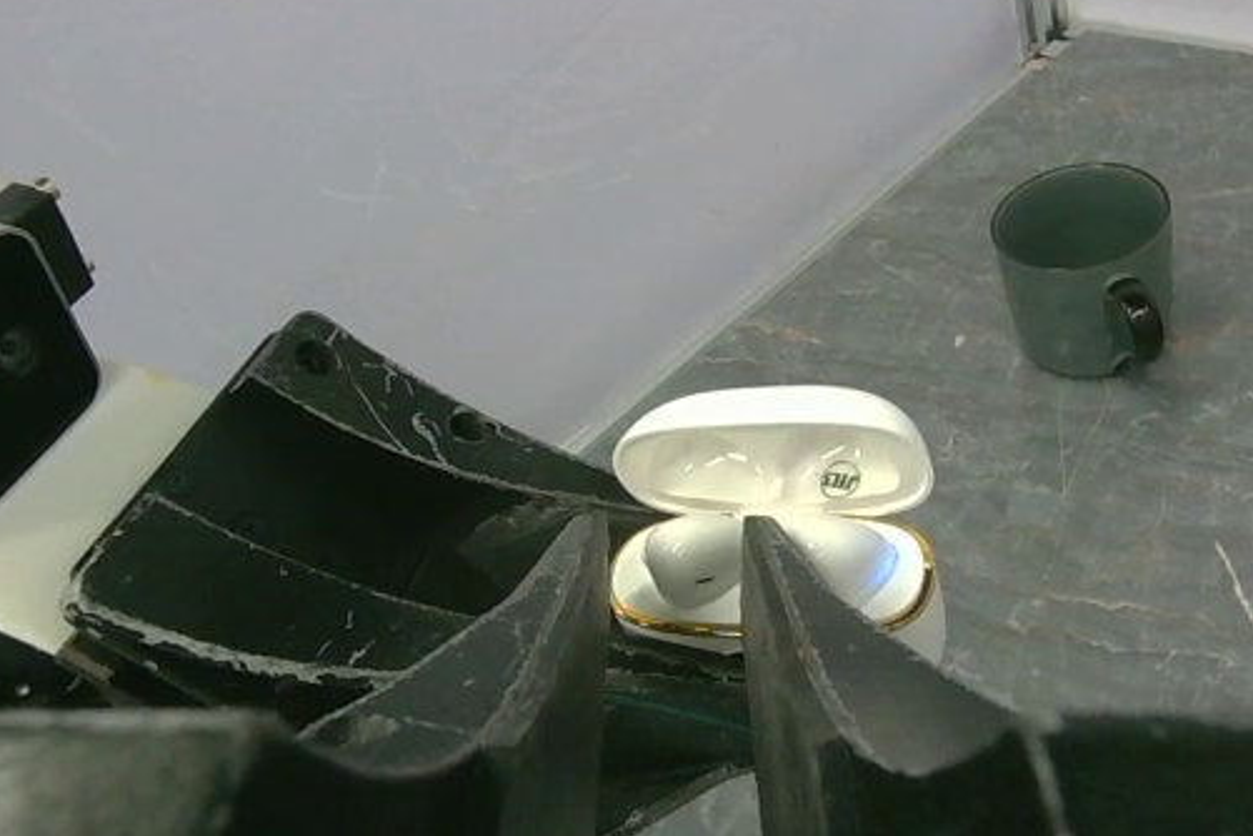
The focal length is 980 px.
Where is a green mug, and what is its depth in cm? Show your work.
Position in the image: (1081, 234)
Endpoints: (1078, 166), (1085, 376)
Size in the image = sqrt((1085 - 1078)^2 + (376 - 166)^2) = 210 px
Actual size: about 11.7 cm
Distance from the camera = focal length * actual size / size in the image = 980 * 11.7 / 210 = 54.6 cm
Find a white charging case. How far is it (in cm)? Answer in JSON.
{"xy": [759, 451], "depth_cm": 15.7}
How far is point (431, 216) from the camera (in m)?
0.616
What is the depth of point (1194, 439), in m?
0.499
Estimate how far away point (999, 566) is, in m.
0.492
